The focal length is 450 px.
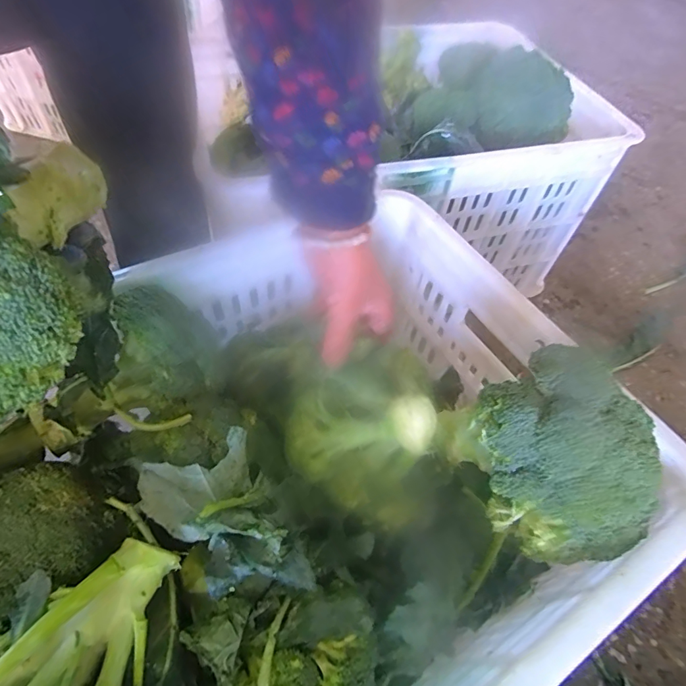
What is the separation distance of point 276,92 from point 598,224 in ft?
2.841

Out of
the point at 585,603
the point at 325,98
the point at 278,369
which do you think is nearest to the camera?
the point at 585,603

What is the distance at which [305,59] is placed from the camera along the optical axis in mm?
255

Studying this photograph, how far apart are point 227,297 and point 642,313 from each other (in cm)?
73.3

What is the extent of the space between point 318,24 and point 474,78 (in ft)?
1.438

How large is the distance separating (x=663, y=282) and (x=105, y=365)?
90.9cm

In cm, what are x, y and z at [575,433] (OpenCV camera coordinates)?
(12.5, 4.9, 24.4)

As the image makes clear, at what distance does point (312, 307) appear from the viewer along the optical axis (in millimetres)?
486

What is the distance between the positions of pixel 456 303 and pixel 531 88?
0.347 meters

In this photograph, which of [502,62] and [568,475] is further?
[502,62]

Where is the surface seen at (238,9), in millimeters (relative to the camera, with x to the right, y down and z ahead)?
(-58, -187, 254)

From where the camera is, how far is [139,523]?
0.301m

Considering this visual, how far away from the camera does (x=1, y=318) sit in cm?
17.8

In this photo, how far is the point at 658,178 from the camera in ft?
3.392

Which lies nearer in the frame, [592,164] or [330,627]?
[330,627]

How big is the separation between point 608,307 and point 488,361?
519mm

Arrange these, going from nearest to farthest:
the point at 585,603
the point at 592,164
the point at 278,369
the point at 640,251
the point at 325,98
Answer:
1. the point at 585,603
2. the point at 325,98
3. the point at 278,369
4. the point at 592,164
5. the point at 640,251

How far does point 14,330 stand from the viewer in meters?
0.182

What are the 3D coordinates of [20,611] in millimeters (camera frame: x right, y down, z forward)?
(-160, 133, 225)

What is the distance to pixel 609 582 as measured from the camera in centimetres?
23.7

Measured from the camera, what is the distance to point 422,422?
0.318 m

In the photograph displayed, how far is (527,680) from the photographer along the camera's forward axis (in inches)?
8.27

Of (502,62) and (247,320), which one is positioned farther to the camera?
(502,62)
